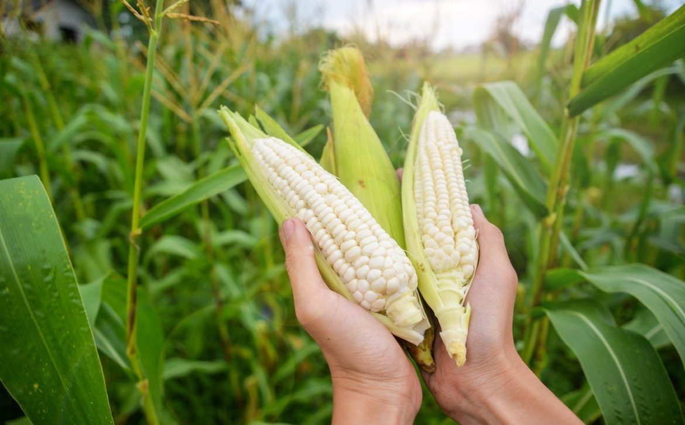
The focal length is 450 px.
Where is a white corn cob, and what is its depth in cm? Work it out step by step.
Position in the image: (439, 222)
Opposite edges: (424, 86), (458, 363)
Size in pixels = √((458 − 424)² + (363 − 86)²) = 279 px
True size ≈ 19.0 cm
Distance from the camera = focal length × true size ÷ size in pixels = 450 × 19.0 ÷ 279 = 30.6 cm
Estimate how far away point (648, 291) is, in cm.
34.4
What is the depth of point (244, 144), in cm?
34.8
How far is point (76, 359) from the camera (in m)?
0.26
